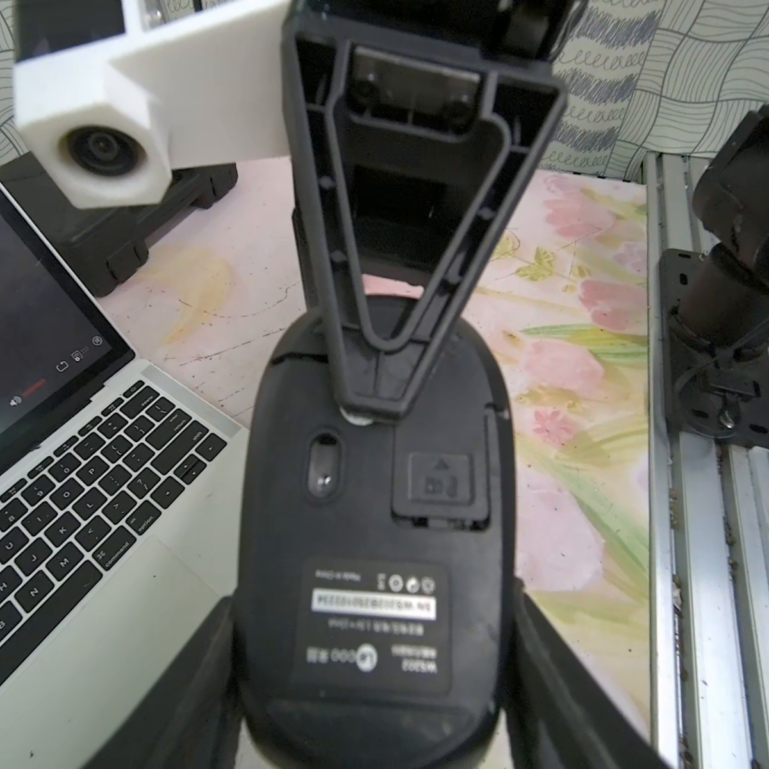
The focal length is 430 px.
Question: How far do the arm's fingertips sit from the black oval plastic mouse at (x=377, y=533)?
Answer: Around 3.0 centimetres, I'd say.

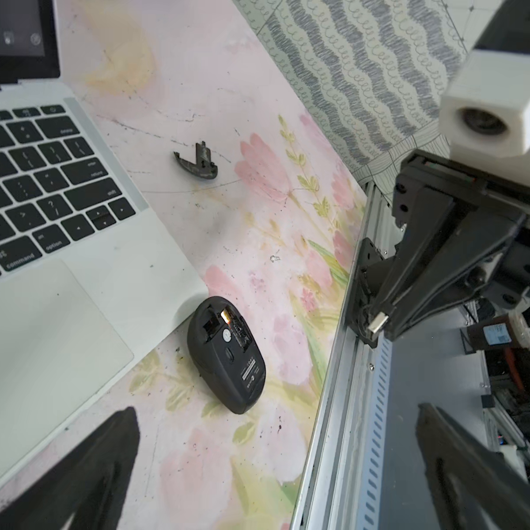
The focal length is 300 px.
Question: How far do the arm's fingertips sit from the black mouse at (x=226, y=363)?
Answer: Around 15.6 centimetres, I'd say.

